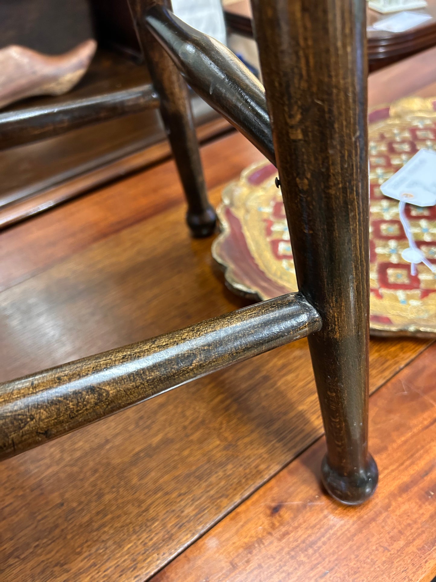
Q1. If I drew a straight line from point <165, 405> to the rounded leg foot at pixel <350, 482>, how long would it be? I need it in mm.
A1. 166

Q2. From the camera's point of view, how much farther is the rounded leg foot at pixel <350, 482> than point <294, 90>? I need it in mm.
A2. 138

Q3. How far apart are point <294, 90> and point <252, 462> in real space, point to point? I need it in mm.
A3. 288

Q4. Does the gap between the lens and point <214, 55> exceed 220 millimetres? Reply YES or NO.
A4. YES

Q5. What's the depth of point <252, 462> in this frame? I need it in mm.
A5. 509

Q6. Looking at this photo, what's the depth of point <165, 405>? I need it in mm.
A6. 557

